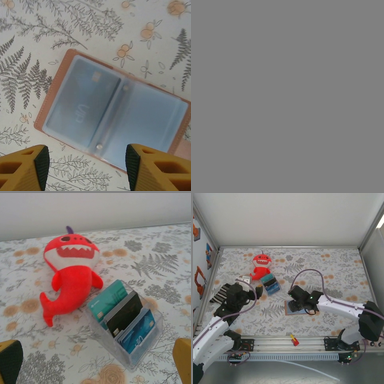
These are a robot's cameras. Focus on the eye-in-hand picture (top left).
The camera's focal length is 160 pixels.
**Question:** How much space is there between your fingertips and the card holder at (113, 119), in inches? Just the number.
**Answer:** 3.5

